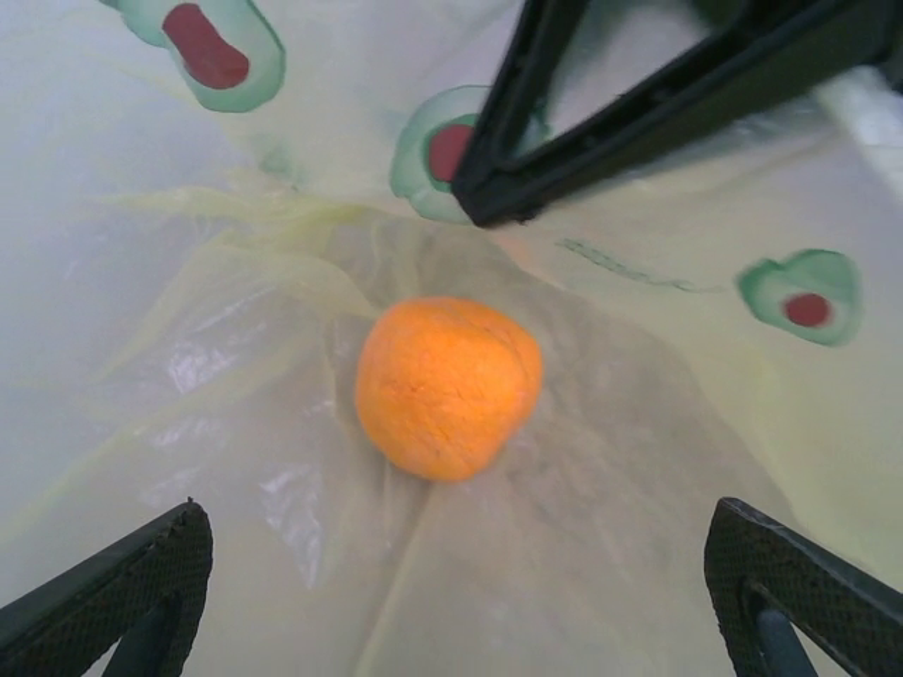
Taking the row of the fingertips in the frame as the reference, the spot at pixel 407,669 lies below it.
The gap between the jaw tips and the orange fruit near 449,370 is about 8 centimeters.
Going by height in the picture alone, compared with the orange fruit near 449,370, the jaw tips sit lower.
